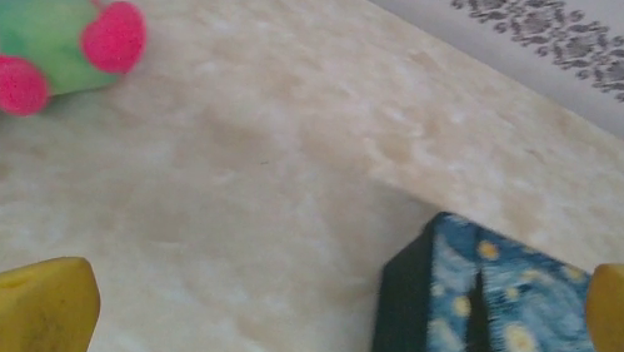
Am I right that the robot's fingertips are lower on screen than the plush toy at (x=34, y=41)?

yes

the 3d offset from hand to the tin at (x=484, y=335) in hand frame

79 mm to the right, 159 mm down and 119 mm forward

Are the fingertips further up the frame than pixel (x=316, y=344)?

yes

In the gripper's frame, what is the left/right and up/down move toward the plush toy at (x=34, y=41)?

182 mm to the left and 20 mm down

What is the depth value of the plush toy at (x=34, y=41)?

about 288 mm

